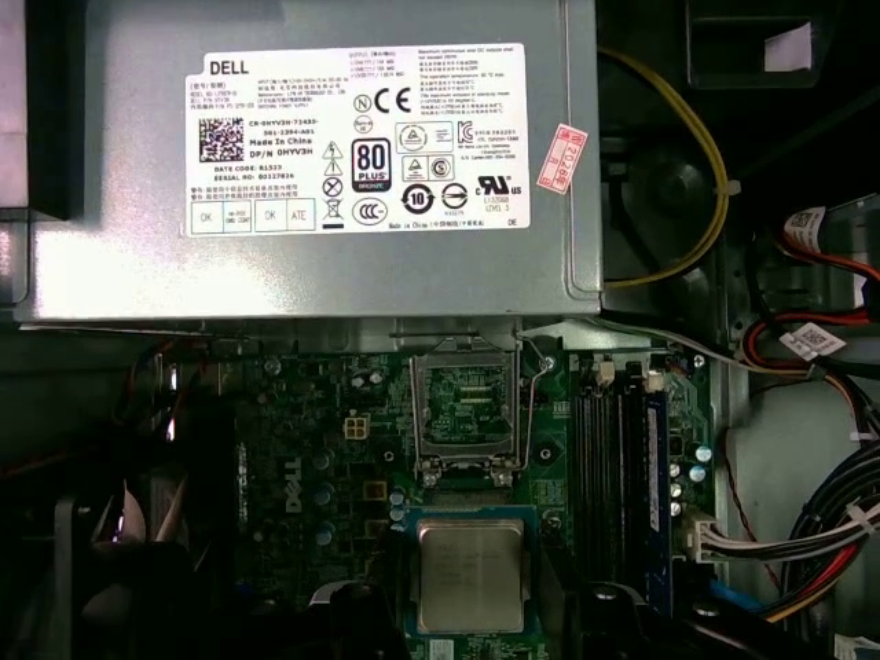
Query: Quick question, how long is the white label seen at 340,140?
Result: Measured along its longest side, the white label seen at 340,140 is about 7.7 cm.
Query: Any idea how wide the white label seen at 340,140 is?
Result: The real width of the white label seen at 340,140 is roughly 4.2 cm.
